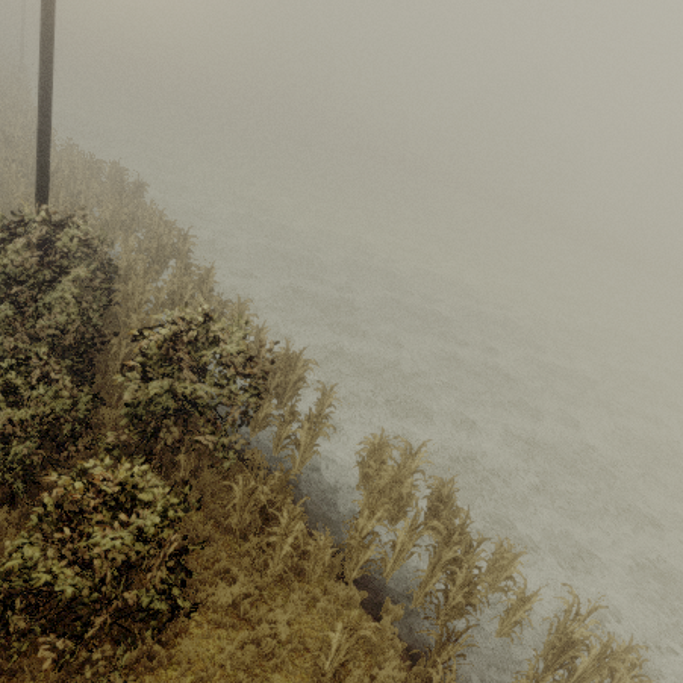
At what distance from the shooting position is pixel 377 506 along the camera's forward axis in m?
9.01

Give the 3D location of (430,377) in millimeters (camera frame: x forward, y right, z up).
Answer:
(17856, 3320, -1368)

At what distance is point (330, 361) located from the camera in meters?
16.8

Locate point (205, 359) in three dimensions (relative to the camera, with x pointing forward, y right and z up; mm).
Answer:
(8993, -2519, -350)

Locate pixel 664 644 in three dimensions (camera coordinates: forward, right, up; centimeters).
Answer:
(1010, 698, -655)

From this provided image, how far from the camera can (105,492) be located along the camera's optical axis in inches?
236

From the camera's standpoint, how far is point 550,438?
1649cm

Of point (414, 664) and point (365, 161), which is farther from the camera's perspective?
point (365, 161)

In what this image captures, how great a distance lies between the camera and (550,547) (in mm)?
11747

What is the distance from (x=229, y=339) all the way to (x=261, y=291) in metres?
10.9

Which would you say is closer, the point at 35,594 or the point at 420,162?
the point at 35,594

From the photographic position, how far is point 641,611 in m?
10.8

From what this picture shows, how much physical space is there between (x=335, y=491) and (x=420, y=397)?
6071 millimetres

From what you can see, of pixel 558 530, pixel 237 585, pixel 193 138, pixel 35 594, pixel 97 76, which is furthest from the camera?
pixel 97 76

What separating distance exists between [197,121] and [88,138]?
91.7ft

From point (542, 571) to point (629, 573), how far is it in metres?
2.65

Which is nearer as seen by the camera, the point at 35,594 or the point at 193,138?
the point at 35,594

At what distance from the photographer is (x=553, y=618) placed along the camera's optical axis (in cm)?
986

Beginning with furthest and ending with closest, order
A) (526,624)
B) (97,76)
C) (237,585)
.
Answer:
(97,76) → (526,624) → (237,585)

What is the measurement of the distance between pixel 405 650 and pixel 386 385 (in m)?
9.15

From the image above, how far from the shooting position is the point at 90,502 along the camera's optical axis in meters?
6.23

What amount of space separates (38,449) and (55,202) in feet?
43.1
